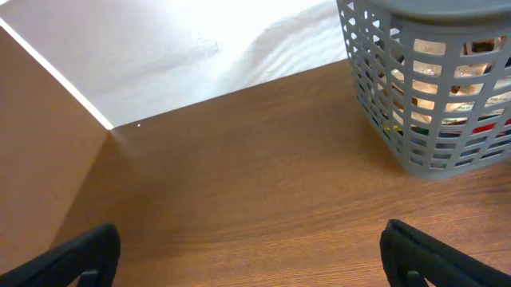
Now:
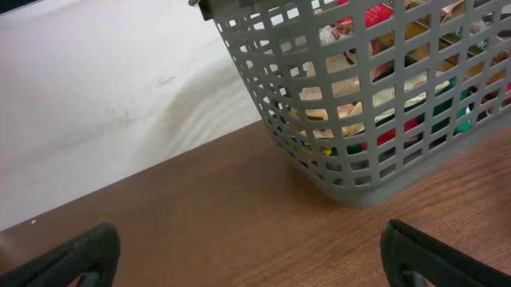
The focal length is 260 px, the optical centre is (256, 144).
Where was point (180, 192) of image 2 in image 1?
[262, 126]
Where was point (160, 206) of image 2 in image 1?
[245, 136]
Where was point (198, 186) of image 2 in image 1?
[278, 123]
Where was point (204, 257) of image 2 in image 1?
[288, 188]
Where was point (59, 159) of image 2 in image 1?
[156, 78]
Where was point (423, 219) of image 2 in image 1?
[479, 202]
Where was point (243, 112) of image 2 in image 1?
[324, 51]
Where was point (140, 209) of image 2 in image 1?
[228, 134]
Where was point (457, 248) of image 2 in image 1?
[500, 232]
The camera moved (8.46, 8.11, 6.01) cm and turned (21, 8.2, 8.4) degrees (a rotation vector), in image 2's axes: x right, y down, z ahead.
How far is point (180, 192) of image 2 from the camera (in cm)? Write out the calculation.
In image 1: (262, 126)
Lens distortion: small
Corrected for the turn = (262, 126) rotated by (-21, -8.2, -8.4) degrees = (228, 226)
Shift in x = 228 - 180 = 48 px
Pixels from centre = 228 - 256 = -28 px
Depth = (focal length * move right - pixels from centre * move ahead) / shift = (260 * 8.46 - (-28) * 6.01) / 48 = (2199.6 - (-168.28)) / 48 = 2367.88 / 48 = 49.3 cm
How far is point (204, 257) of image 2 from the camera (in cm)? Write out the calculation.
In image 1: (288, 188)
Lens distortion: small
Corrected for the turn = (288, 188) rotated by (-21, -8.2, -8.4) degrees = (267, 293)
Shift in x = 267 - 204 = 63 px
Pixels from centre = 267 - 256 = 11 px
Depth = (focal length * move right - pixels from centre * move ahead) / shift = (260 * 8.46 - 11 * 6.01) / 63 = (2199.6 - 66.11) / 63 = 2133.49 / 63 = 33.9 cm
